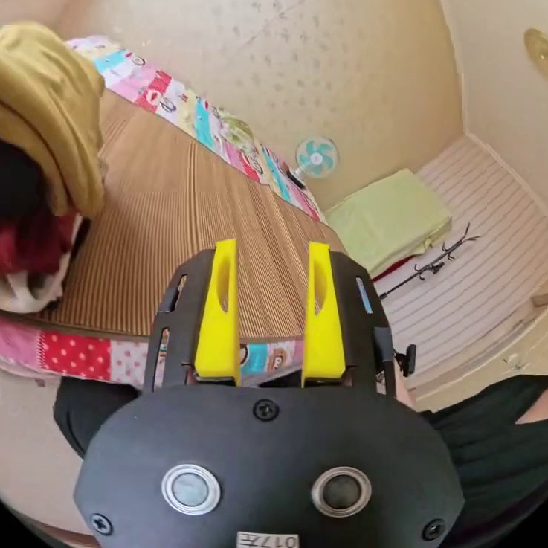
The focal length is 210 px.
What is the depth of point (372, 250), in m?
2.229
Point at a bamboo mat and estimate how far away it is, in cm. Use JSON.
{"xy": [213, 210], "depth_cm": 62.6}
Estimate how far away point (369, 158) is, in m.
2.124
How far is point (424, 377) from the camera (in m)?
1.862
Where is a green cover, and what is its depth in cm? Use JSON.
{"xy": [388, 216], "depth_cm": 222.0}
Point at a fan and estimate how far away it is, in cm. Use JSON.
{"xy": [316, 157], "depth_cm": 162.8}
